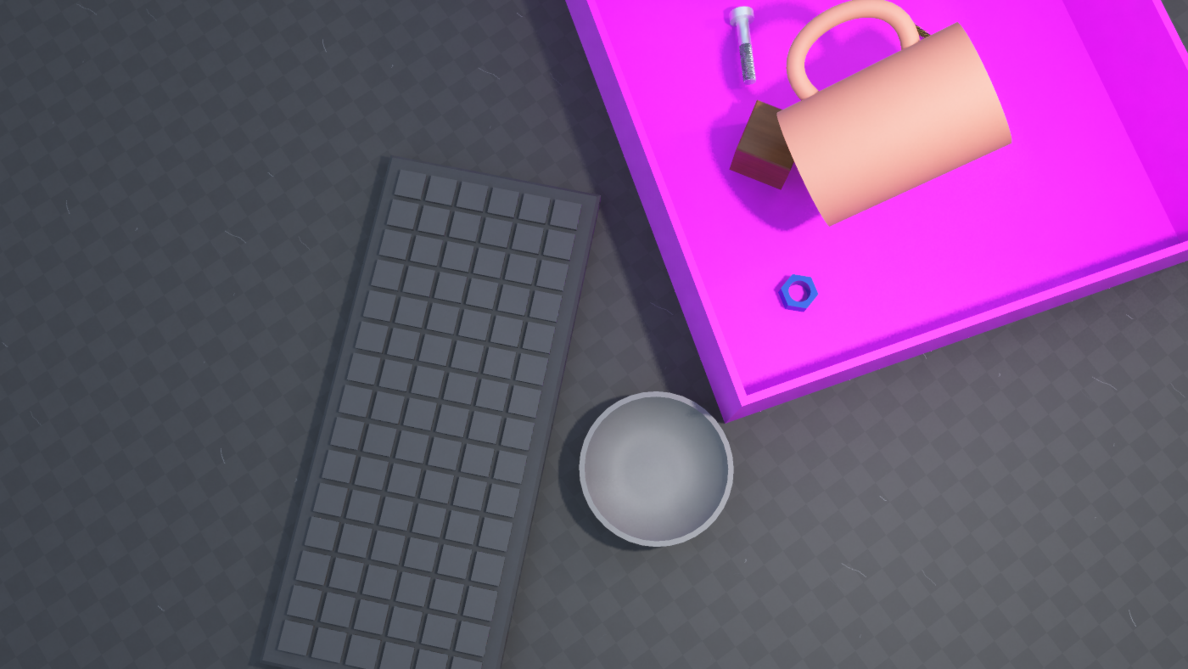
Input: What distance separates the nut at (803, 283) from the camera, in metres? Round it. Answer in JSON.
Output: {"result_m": 0.60}
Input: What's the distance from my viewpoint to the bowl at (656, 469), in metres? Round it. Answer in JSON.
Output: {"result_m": 0.59}
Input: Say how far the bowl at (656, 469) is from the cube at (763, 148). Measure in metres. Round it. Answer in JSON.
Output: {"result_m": 0.20}
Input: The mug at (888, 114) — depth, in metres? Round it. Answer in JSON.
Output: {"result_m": 0.51}
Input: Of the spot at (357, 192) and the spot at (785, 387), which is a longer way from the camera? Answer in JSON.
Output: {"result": "spot at (357, 192)"}
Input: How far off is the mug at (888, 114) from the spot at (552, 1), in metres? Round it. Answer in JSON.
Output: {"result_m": 0.25}
